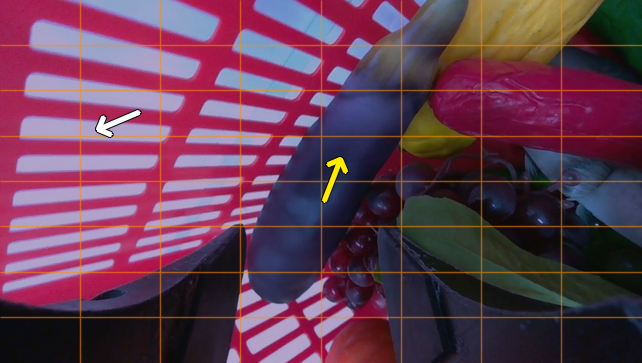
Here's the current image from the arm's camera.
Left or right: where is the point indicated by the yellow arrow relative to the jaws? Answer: right
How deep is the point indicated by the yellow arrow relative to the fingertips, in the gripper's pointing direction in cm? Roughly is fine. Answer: about 2 cm
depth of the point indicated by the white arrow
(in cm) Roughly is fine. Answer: about 11 cm
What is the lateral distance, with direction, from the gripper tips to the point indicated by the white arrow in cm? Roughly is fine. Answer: 7 cm left
